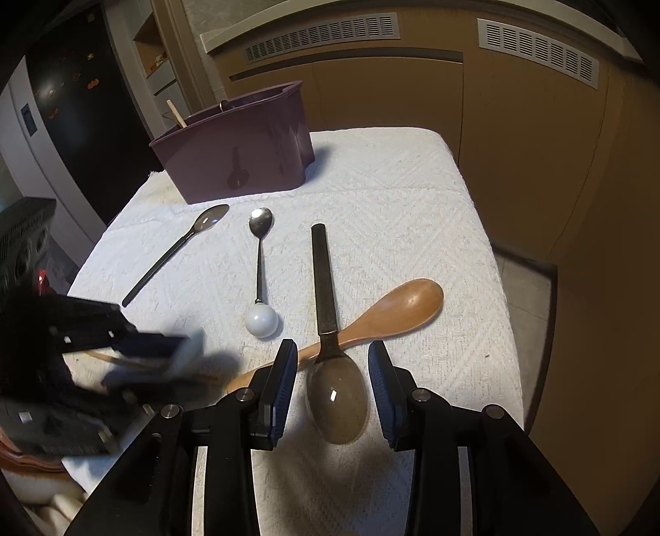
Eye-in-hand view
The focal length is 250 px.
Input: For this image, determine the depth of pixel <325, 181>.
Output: approx. 25.9 centimeters
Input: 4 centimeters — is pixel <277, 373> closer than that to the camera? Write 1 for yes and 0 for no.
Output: 0
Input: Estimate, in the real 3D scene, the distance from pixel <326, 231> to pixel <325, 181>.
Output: approx. 8.0 centimeters
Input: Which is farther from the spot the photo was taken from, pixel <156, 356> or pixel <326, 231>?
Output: pixel <326, 231>
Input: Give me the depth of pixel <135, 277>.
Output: approx. 23.0 centimeters
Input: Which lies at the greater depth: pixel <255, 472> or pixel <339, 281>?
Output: pixel <339, 281>
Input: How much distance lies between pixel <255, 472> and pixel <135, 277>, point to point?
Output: approx. 24.7 centimeters
